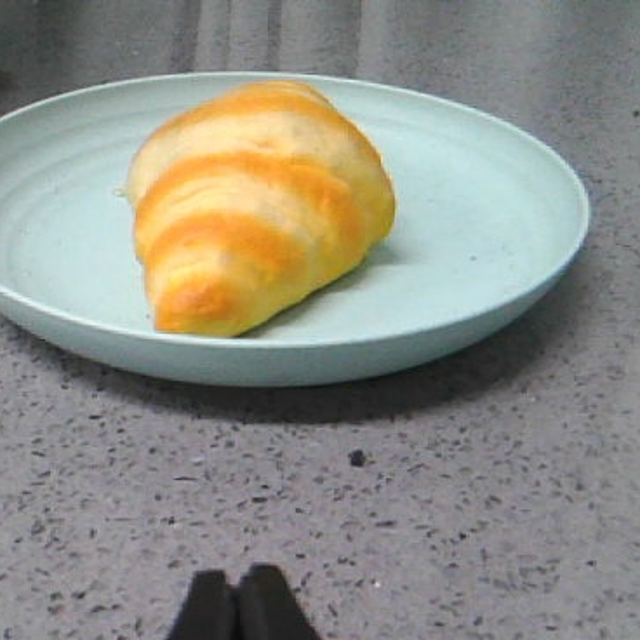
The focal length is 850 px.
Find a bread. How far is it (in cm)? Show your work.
Position in the image: (249, 199)
Edges: (139, 260), (372, 143)
Size in pixels = √((372 − 139)² + (260 − 143)²) = 261 px
True size ≈ 7.8 cm
Distance from the camera = focal length × true size ÷ size in pixels = 850 × 7.8 ÷ 261 = 25.4 cm
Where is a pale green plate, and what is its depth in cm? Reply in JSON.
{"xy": [484, 211], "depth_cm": 29.7}
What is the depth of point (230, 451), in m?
0.206
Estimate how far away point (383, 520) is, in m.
0.188
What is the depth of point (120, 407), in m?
0.219
